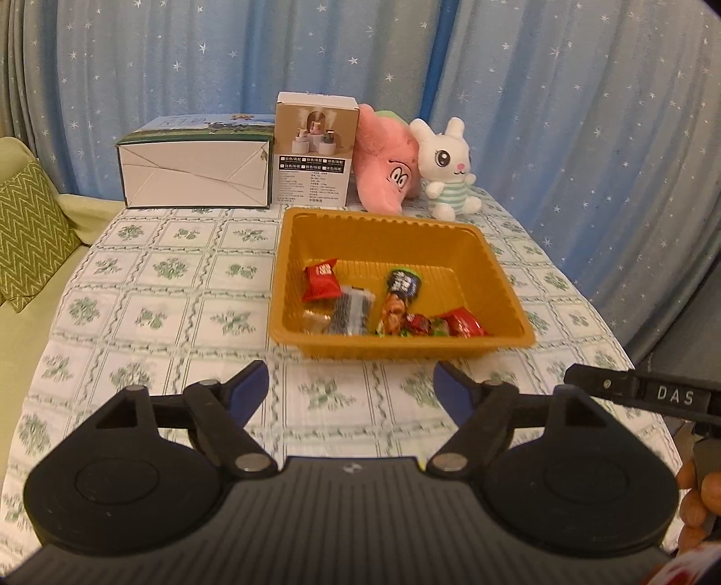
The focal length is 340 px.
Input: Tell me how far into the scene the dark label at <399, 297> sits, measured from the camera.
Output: 15.0 in
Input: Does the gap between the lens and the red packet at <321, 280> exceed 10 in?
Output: yes
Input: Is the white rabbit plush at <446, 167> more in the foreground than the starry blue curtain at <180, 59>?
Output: yes
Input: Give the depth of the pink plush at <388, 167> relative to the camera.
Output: 21.7 in
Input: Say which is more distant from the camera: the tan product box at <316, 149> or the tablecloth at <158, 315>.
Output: the tan product box
